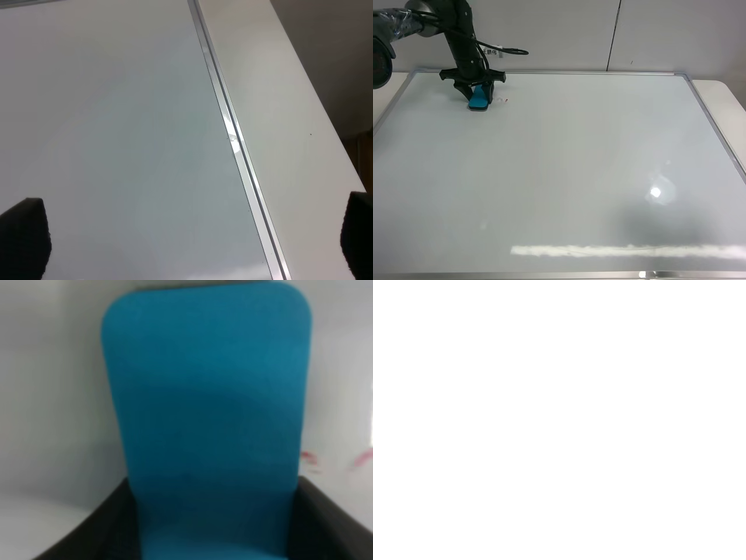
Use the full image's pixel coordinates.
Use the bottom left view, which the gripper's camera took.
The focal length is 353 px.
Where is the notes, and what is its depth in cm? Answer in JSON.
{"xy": [308, 456], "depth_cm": 11.5}
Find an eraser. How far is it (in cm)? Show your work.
Location: (207, 420)
Edge pixels: (118, 421), (302, 421)
Apparent span = 302 - 118 = 184 px
Real span ≈ 4.9 cm
Depth = focal length · real span / apparent span = 353 · 4.9 / 184 = 9.4 cm
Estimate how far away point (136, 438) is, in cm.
9.6
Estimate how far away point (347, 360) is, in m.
0.106
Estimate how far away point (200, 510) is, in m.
0.104
